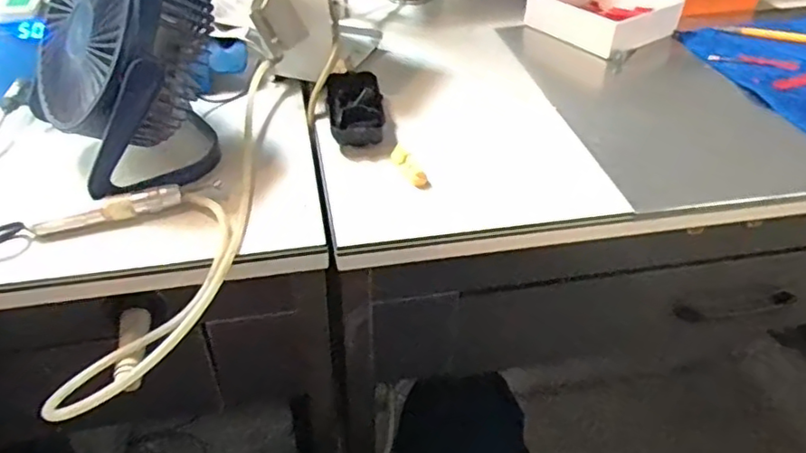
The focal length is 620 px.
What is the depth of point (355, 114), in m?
0.575
